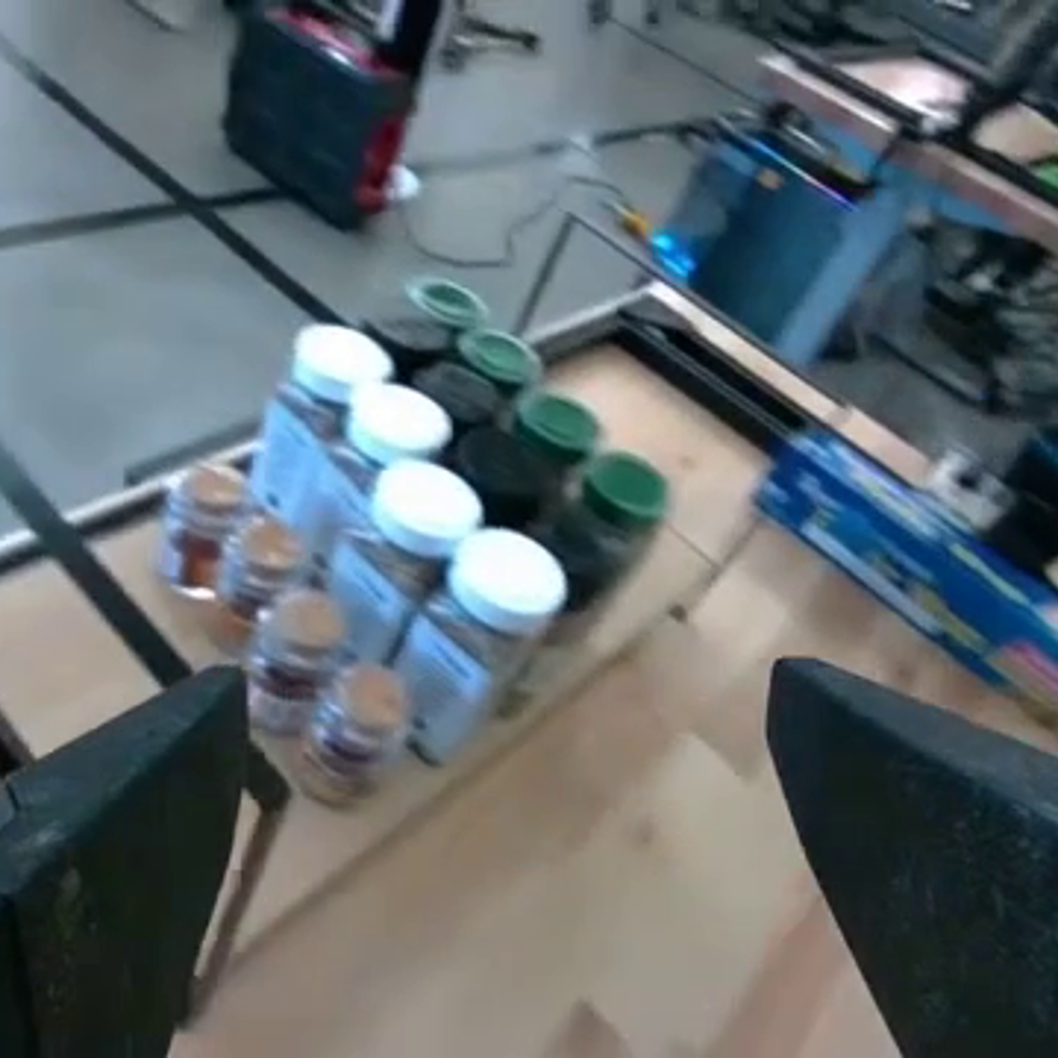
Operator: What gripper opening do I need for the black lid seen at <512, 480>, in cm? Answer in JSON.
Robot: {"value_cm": 4.9}
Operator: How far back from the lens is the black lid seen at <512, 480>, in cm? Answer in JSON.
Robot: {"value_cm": 41.9}
